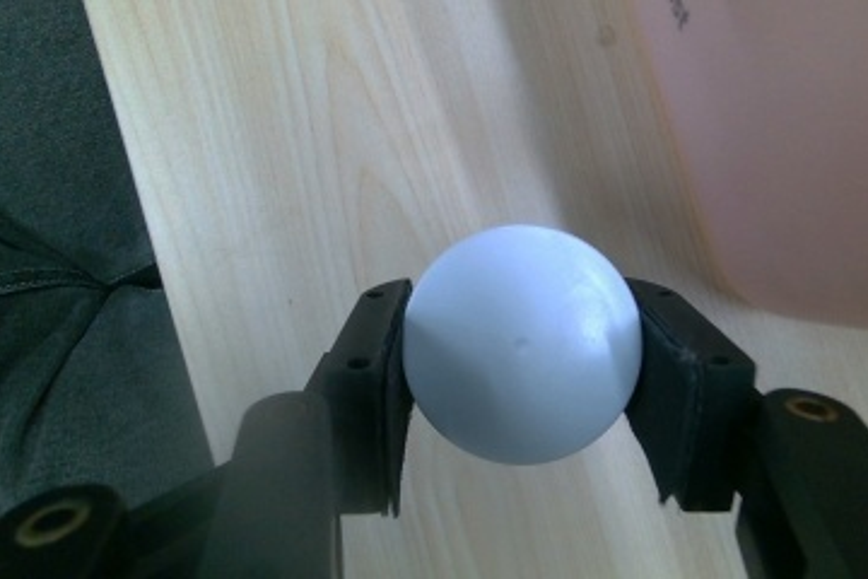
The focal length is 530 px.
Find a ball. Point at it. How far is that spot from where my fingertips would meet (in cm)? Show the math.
Where the fingertips would meet: pixel (508, 319), depth ≈ 11.2 cm
Ball: pixel (519, 346), depth ≈ 8.3 cm
Ahead = object depth - fingertip depth = 8.3 - 11.2 = -2.9 cm
Right of the fingertips ≈ 0.0 cm
Down from the fingertips ≈ 0.3 cm
Distance = sqrt(ahead^2 + right^2 + down^2) = sqrt((-2.9)^2 + 0.0^2 + 0.3^2) = 2.9 cm
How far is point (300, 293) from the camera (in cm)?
16.2
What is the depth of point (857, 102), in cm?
8.2
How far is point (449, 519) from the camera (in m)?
0.159
